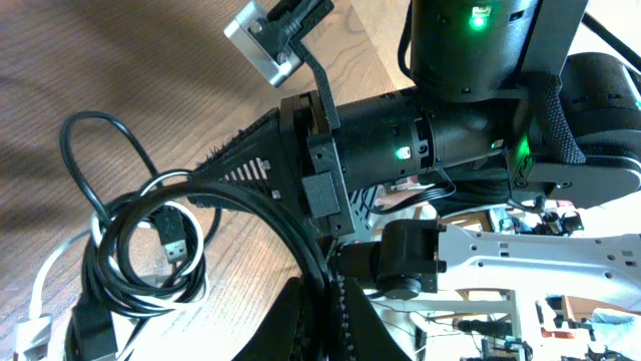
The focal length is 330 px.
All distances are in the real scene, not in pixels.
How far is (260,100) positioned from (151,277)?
0.264 meters

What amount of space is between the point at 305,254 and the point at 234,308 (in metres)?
0.297

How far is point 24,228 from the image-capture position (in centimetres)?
22.8

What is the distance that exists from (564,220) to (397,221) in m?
1.410

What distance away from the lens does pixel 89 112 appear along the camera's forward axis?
0.272 metres

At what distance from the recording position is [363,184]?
194 mm

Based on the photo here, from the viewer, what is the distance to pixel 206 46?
395 mm

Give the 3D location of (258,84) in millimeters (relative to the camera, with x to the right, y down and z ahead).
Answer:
(-89, -134, 453)

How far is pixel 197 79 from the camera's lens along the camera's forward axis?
37.4 cm

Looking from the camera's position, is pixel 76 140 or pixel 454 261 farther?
pixel 454 261

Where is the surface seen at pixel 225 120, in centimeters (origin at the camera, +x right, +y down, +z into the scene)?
(-11.7, -7.3, 39.3)

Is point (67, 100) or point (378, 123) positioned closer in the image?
point (378, 123)

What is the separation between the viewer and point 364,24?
788 mm

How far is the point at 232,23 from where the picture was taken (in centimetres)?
16.2

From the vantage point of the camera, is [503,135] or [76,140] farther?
[76,140]

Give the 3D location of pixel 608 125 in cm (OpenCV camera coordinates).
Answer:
(14.0, -2.7, 15.8)

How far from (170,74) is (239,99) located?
0.300 feet

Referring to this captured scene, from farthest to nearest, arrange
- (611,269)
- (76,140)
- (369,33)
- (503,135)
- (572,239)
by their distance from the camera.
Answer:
(369,33), (572,239), (611,269), (76,140), (503,135)

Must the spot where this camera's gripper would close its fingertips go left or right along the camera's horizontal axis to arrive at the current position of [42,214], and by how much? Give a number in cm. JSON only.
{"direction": "left", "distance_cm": 20.6}

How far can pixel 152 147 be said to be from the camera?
314mm

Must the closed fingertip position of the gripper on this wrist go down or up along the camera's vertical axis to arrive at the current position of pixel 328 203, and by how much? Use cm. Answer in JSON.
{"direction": "up", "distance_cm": 2.2}

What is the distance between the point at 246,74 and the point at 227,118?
0.081 m

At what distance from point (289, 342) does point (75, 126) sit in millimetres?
295

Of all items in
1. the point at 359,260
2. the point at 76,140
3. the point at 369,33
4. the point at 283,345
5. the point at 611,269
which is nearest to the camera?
the point at 283,345

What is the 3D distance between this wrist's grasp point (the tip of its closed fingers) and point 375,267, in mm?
315

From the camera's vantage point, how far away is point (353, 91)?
2.223ft

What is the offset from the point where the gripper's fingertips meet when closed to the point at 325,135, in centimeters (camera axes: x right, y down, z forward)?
(0.2, -5.7, 7.0)
